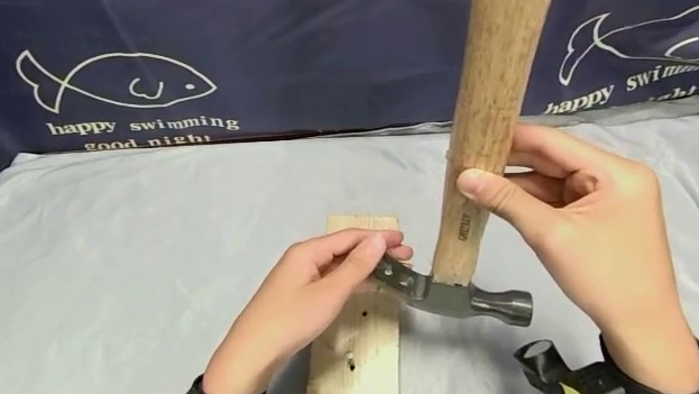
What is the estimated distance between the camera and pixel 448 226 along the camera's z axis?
362mm

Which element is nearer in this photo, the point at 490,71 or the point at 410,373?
the point at 490,71

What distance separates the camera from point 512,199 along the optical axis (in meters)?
0.300

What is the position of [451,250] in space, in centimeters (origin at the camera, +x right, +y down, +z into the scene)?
(7.2, 4.1, 38.1)

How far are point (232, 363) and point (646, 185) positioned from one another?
0.920ft

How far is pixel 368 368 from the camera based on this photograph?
48.7cm

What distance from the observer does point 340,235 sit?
419mm

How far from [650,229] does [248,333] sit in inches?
10.23

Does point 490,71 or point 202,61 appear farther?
point 202,61

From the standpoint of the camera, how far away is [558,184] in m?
0.326

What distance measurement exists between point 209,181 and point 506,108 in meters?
0.478

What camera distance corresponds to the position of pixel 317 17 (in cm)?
50.5

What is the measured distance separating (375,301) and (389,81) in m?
0.259

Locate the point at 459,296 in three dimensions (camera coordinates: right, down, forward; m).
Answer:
(0.085, 0.085, 0.429)

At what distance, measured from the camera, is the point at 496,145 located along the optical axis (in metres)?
0.292

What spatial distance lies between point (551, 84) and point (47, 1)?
0.552 m

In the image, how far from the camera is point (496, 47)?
0.787 ft

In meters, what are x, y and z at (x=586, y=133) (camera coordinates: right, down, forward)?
(0.303, -0.091, 0.674)

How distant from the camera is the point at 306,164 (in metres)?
0.675

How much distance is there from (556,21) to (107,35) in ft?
1.545
